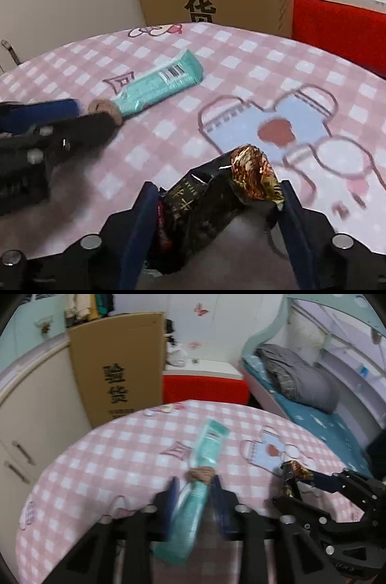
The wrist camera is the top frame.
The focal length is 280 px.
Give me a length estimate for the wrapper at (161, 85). 6.6 cm
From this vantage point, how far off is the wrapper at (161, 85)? 18.6 cm
